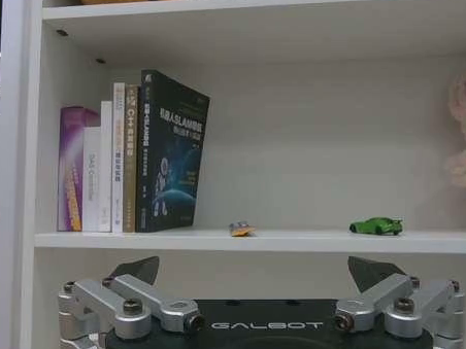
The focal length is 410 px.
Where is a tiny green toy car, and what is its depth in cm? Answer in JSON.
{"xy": [376, 225], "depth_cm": 57.9}
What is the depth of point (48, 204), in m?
0.636
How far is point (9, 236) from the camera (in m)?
0.862
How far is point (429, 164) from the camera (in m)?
0.749
